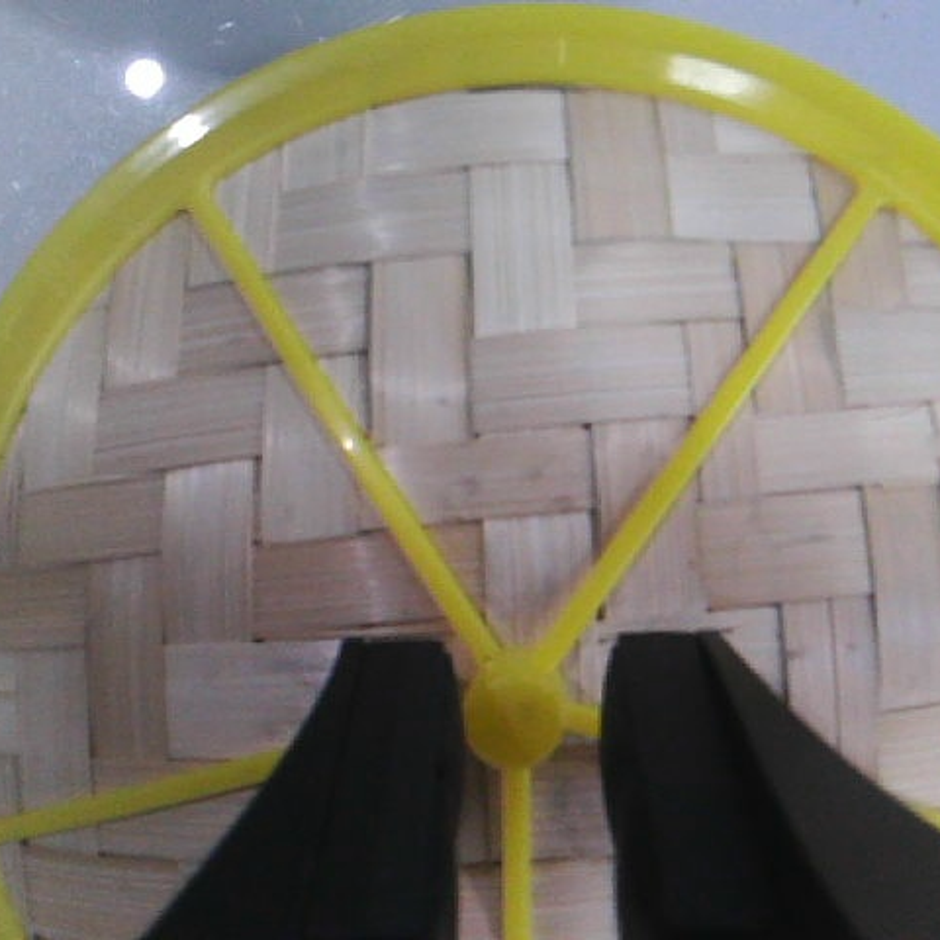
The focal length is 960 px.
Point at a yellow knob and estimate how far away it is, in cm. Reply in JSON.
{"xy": [519, 709], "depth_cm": 13.2}
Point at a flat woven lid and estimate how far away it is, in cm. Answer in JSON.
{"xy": [543, 373], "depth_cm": 14.8}
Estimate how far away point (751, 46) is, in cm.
16.1
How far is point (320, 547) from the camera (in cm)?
14.5
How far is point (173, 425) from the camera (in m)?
0.154
